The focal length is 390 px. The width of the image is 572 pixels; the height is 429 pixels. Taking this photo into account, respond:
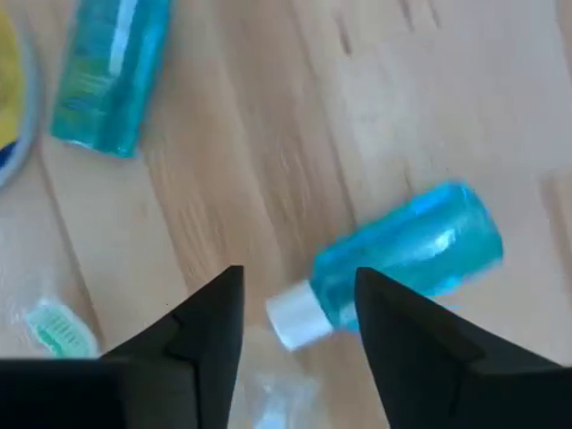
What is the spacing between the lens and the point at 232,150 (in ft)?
0.533

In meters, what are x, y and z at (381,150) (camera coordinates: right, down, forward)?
(0.040, -0.026, 0.163)

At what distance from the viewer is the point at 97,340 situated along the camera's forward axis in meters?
0.168

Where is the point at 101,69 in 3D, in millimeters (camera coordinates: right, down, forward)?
(-69, -54, 139)

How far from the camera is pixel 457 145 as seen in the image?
0.163 meters

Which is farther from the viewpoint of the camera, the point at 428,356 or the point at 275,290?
the point at 275,290

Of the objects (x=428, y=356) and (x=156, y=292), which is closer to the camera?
(x=428, y=356)

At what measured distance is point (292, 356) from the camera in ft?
0.559

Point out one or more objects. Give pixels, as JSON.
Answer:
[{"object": "small blue white-capped tube", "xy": [395, 268]}]

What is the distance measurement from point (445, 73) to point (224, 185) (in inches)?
3.98

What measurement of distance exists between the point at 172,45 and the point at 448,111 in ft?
0.385

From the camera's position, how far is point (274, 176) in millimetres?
164

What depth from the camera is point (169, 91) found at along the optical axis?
16.0 centimetres

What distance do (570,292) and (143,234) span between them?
0.183 metres

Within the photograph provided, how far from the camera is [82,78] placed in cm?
14.0

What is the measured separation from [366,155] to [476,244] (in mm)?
54

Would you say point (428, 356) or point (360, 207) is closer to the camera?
point (428, 356)

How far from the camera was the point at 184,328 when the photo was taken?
6.7cm
